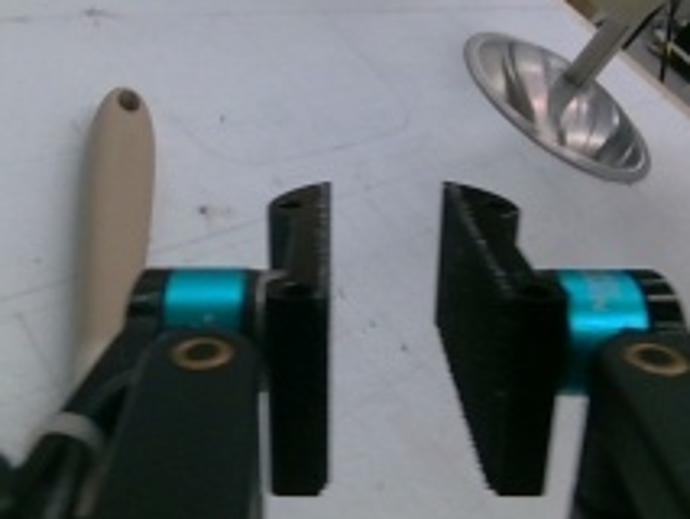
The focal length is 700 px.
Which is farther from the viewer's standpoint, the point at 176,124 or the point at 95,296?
the point at 176,124

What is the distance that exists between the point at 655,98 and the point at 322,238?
1.973 ft

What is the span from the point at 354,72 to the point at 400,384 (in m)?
0.19

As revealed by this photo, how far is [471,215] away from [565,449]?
0.20m

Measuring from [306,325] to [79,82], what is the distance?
22.8 cm

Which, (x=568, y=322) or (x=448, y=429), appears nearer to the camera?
(x=568, y=322)

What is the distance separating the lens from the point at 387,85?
1.260 ft

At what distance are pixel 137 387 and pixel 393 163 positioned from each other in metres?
0.28

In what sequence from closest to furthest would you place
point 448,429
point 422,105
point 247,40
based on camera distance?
point 448,429 → point 247,40 → point 422,105

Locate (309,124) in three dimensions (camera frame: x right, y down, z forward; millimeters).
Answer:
(-17, -63, 324)

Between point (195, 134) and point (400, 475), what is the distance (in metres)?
0.15

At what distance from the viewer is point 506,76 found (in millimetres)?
460

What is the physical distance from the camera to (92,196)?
0.22 m

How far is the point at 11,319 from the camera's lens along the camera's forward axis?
19.3 cm

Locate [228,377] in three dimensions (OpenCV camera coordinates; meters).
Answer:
(-0.011, 0.011, 0.066)

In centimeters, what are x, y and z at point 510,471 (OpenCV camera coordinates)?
(2.0, 2.6, 8.8)

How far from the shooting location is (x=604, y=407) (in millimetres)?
72

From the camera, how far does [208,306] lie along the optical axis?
0.08m

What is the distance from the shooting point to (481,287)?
0.300 feet

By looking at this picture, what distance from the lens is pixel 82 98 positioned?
0.26m

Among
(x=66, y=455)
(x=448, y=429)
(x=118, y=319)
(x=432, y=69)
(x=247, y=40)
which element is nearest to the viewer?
(x=66, y=455)

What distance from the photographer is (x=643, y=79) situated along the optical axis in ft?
2.04
